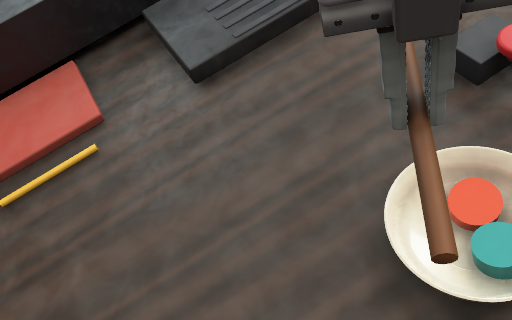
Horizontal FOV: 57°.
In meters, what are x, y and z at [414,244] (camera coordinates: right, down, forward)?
(0.166, 0.089, 0.499)

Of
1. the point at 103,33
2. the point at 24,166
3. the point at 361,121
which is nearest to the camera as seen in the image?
the point at 361,121

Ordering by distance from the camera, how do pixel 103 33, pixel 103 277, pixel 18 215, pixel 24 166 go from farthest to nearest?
pixel 103 33 → pixel 24 166 → pixel 18 215 → pixel 103 277

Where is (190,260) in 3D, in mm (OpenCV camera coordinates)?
(-79, 121, 574)

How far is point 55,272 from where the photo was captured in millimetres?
614

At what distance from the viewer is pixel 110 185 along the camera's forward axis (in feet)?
2.231

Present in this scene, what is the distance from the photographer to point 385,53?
30.4 cm

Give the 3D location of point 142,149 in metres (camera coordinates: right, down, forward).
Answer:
(-0.169, -0.016, 0.707)

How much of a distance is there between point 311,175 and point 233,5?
358 millimetres

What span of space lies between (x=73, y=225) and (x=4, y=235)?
4.30 inches

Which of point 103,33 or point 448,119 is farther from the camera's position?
point 103,33

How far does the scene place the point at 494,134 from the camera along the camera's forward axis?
0.572 metres

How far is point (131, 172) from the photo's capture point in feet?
2.247

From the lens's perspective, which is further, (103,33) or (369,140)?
(103,33)

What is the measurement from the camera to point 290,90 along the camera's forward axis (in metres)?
0.702

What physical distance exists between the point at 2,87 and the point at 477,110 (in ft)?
2.527

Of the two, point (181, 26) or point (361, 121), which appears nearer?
point (361, 121)

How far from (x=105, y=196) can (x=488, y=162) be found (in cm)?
49.0

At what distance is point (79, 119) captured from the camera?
75.7 cm

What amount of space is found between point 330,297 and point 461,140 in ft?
0.826

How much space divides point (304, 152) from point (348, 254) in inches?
6.17

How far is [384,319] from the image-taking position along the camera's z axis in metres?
0.478

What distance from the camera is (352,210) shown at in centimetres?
55.9
